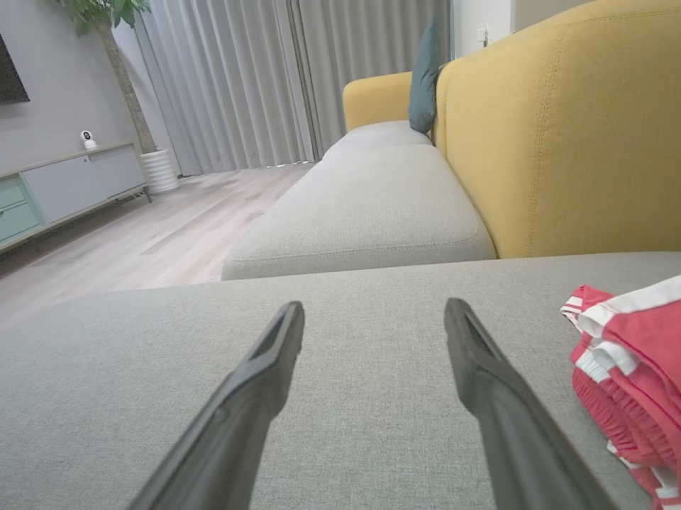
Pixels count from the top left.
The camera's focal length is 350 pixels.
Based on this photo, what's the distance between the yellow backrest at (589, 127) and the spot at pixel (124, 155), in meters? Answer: approx. 3.21 meters
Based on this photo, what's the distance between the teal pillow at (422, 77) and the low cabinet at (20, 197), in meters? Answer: approx. 2.32 meters
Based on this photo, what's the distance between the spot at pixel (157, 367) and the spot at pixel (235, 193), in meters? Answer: approx. 2.78 meters
